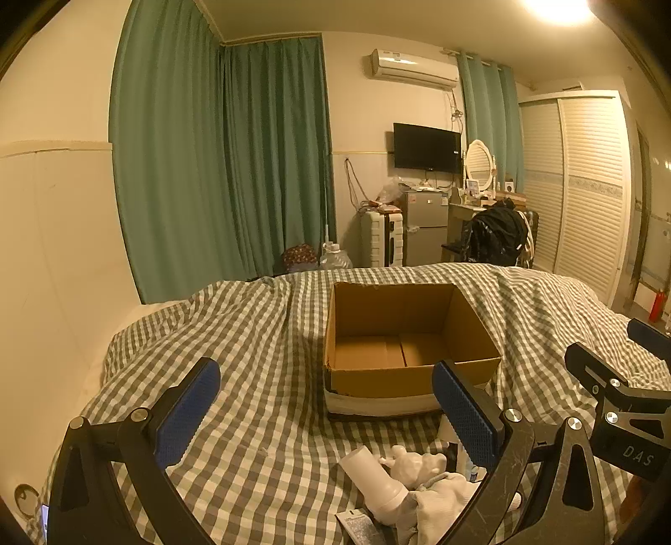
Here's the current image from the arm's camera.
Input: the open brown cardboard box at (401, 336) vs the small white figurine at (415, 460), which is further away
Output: open brown cardboard box
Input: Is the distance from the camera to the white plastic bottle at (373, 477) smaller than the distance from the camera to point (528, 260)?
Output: Yes.
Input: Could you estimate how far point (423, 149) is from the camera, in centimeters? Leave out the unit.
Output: 207.8
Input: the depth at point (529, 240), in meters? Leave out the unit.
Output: 1.346
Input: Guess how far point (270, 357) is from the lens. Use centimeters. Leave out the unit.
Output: 38.8
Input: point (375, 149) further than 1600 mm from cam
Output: Yes.
